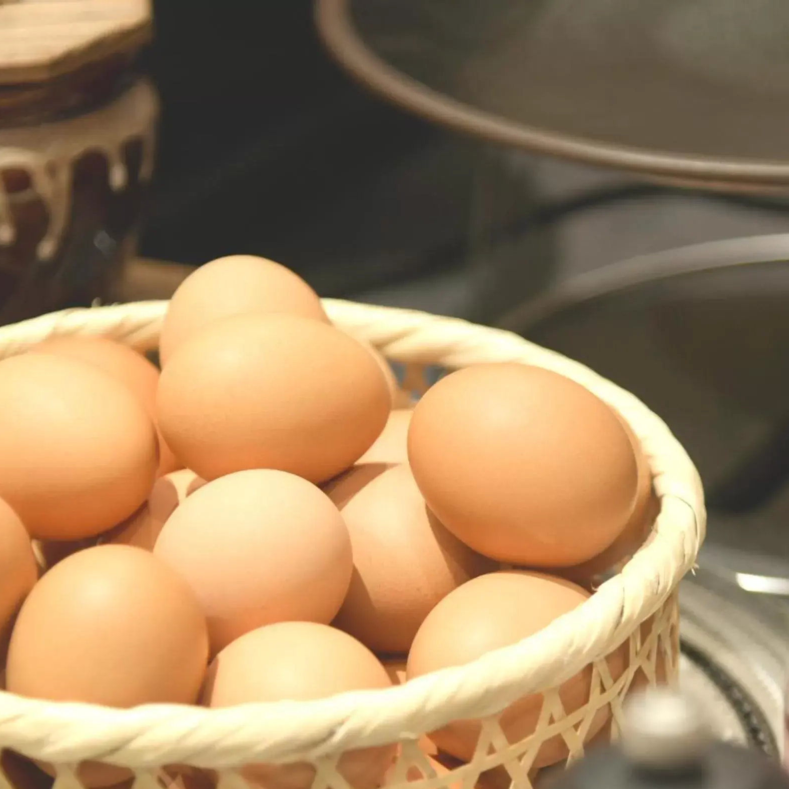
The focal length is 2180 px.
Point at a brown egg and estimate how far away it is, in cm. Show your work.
Position in the image: (109, 637)
Opposite edges: (7, 665), (201, 614)
Span in the image = √((201 − 7)² + (665 − 614)²) = 201 px
Actual span ≈ 4.7 cm
Depth = focal length × actual span ÷ span in the image = 2180 × 4.7 ÷ 201 = 51.0 cm
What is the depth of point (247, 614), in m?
0.546
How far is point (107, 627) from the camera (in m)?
0.503
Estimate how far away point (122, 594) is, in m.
0.508
